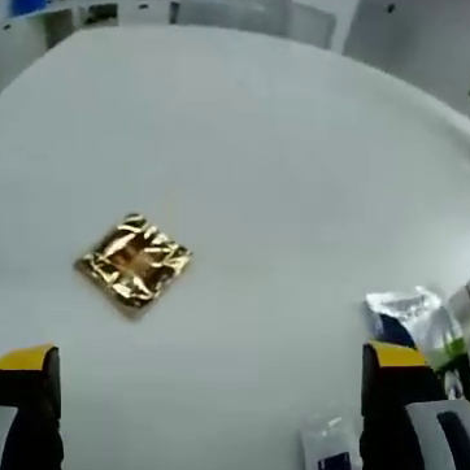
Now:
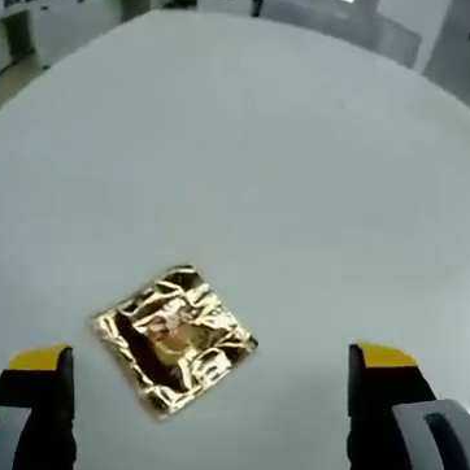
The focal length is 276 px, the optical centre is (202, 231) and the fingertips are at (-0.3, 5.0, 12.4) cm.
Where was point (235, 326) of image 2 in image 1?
[177, 247]
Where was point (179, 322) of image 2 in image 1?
[137, 251]
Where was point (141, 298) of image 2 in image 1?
[107, 241]
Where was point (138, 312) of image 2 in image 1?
[107, 250]
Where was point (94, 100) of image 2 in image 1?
[45, 116]
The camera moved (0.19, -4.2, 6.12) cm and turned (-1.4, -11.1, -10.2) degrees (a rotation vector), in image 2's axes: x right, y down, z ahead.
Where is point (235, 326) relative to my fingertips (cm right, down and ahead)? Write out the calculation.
In image 1: (177, 247)
Lens distortion: small
Corrected for the turn = (177, 247) rotated by (1.4, 11.1, 10.2) degrees = (229, 240)
Shift in y = 240 − 326 = -86 px
Pixels from centre = 240 − 231 = 9 px
Depth = (focal length × move down − pixels from centre × move ahead) / shift = (276 × (-4.2) − 9 × 6.12) / (-86) = (-1159.2 − 55.08) / (-86) = -1214.28 / (-86) = 14.1 cm
Right of the camera ≈ 1.8 cm
Down from the camera ≈ 5.1 cm
From the fingertips = (right, down, depth) − fingertips = (1.8, 5.1, 14.1) − (-0.3, 5.0, 12.4) = (2.1, 0.1, 1.7) cm
If I closed now, would that point be between the fingertips? no
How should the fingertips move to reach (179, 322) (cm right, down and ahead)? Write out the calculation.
In image 1: (137, 251)
Lens distortion: small
Corrected for the turn = (137, 251) rotated by (1.4, 11.1, 10.2) degrees = (190, 237)
Shift in y = 237 − 322 = -85 px
Pixels from centre = 237 − 231 = 6 px
Depth = (focal length × move down − pixels from centre × move ahead) / shift = (276 × (-4.2) − 6 × 6.12) / (-85) = (-1159.2 − 36.72) / (-85) = -1195.92 / (-85) = 14.1 cm
Right of the camera ≈ -1.2 cm
Down from the camera ≈ 4.9 cm
From the fingertips = (right, down, depth) − fingertips = (-1.2, 4.9, 14.1) − (-0.3, 5.0, 12.4) = (-0.9, -0.1, 1.7) cm
If I closed now, would that point be between the fingertips? no
